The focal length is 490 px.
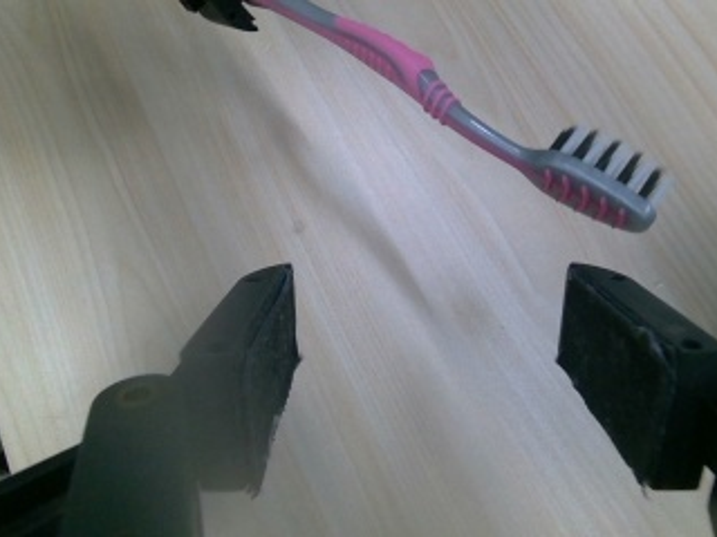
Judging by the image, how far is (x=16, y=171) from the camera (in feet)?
0.811

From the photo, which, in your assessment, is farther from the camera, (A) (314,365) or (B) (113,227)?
(B) (113,227)

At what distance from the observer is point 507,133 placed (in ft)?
0.757

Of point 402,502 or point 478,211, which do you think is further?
point 478,211

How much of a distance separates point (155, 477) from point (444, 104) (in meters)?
0.117

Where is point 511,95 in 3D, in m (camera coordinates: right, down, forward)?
(0.076, -0.086, 0.236)

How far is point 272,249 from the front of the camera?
225mm

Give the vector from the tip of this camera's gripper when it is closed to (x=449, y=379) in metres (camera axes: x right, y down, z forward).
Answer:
(0.023, 0.041, 0.093)

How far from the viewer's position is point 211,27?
260 millimetres

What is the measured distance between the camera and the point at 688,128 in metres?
0.225

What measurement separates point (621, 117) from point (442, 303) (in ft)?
0.421

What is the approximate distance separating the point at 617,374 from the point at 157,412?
72 mm

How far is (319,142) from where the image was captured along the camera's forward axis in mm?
237

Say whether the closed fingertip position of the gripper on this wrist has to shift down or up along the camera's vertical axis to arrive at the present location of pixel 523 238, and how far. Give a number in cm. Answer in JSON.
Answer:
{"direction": "up", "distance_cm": 2.0}

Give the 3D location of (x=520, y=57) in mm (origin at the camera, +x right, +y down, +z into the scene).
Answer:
(82, -107, 241)

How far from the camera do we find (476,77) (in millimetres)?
240

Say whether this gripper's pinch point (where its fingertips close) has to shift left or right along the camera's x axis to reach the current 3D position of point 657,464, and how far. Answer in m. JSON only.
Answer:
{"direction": "right", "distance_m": 0.030}

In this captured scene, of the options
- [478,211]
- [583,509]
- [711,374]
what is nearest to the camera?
[711,374]

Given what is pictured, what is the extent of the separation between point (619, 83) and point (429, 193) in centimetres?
11.2

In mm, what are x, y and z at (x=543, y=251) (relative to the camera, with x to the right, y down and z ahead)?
(84, -8, 215)

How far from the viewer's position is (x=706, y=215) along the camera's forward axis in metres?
0.214

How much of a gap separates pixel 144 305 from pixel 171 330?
1.7 centimetres

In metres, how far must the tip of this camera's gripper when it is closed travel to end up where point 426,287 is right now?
0.104

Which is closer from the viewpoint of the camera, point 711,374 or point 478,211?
point 711,374

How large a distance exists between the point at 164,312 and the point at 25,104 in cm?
13.9

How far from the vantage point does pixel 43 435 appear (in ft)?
0.692

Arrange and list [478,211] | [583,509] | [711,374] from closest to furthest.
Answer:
[711,374] → [583,509] → [478,211]
